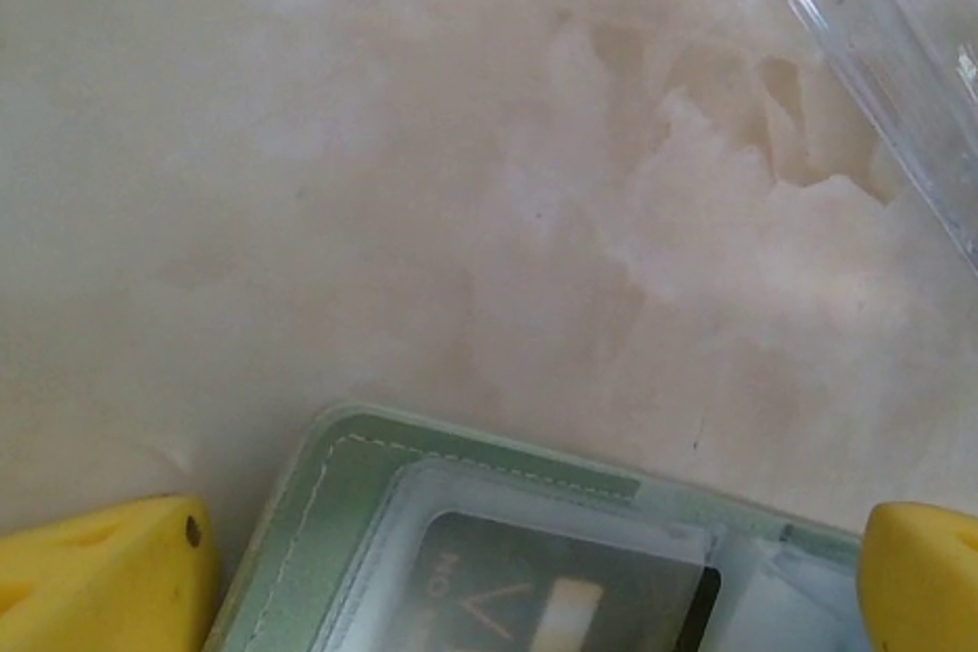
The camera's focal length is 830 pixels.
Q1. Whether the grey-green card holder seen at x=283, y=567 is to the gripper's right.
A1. no

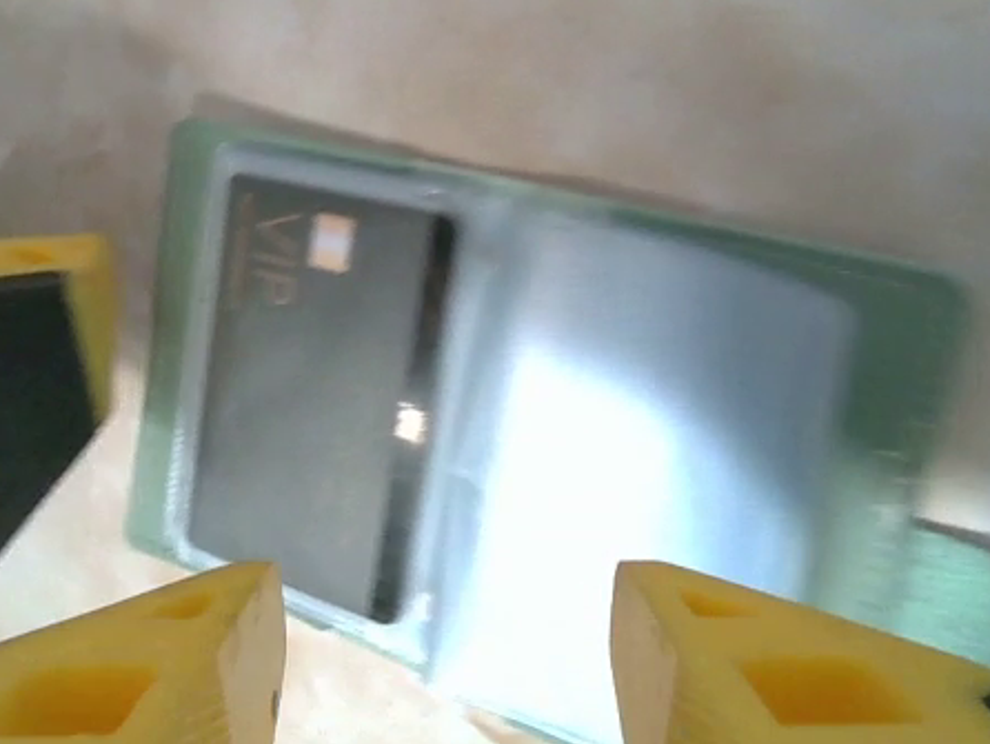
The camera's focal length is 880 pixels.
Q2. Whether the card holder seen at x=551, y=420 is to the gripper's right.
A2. yes

